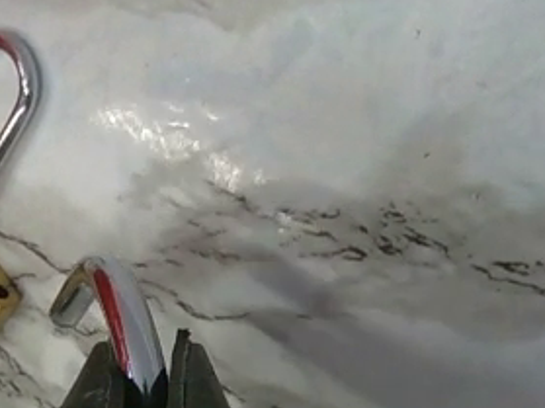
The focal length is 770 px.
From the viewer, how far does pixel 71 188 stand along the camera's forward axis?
18.0 centimetres

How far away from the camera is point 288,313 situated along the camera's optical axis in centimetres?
16.1

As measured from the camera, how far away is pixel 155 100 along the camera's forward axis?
0.164 m

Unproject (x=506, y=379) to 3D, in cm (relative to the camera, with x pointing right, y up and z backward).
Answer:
(4.3, -3.2, -14.4)

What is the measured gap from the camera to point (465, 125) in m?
0.138

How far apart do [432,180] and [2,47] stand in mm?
102

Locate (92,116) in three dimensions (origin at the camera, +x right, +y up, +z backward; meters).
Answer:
(-0.041, 0.020, -0.172)

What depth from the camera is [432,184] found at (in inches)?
5.60

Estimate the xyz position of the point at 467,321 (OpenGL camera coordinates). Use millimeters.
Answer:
(36, -22, -145)

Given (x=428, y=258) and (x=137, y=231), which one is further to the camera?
(x=137, y=231)

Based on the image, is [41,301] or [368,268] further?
[41,301]

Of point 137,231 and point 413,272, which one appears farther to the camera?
point 137,231

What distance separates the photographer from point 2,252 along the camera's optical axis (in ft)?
0.640

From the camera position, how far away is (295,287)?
159mm

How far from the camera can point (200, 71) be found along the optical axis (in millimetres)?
158

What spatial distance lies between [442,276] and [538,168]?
0.026 metres

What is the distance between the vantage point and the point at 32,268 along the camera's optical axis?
0.191 m

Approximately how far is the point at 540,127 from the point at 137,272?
0.092 m

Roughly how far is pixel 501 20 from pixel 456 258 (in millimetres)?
42

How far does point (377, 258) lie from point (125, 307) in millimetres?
51
